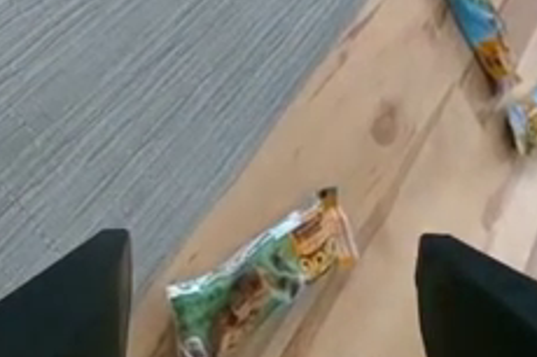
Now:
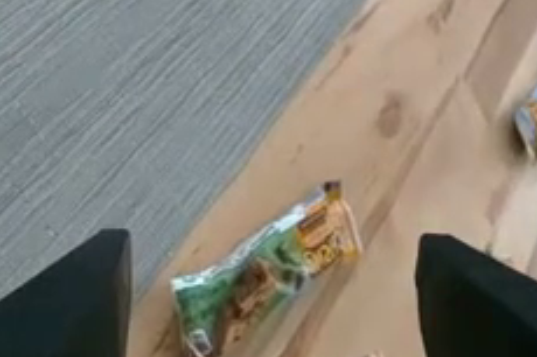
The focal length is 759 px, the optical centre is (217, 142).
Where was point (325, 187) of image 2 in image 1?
[321, 194]
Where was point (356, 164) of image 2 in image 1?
[351, 171]
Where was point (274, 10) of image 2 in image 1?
[270, 17]
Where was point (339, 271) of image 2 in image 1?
[335, 278]
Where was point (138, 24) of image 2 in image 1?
[135, 32]
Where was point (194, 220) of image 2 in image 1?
[190, 227]
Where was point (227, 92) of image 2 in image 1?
[223, 99]
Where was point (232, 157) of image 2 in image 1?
[228, 164]
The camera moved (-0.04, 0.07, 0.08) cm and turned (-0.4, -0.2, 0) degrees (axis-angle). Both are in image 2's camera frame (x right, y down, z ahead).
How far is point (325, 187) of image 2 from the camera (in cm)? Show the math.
Match in image 1: (321, 194)
Lens distortion: small
Without the rotation = (321, 194) rotated by (0.4, 0.2, 0) degrees = (324, 189)
Disparity in y = 189 - 187 = 2 px, too small to triangulate
Depth ~ 38.1 cm
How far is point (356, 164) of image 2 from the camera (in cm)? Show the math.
Match in image 1: (351, 171)
Lens distortion: small
Without the rotation = (351, 171) rotated by (0.4, 0.2, 0) degrees = (354, 166)
Disparity in x = 354 - 356 = -2 px, too small to triangulate
Depth ~ 41.0 cm
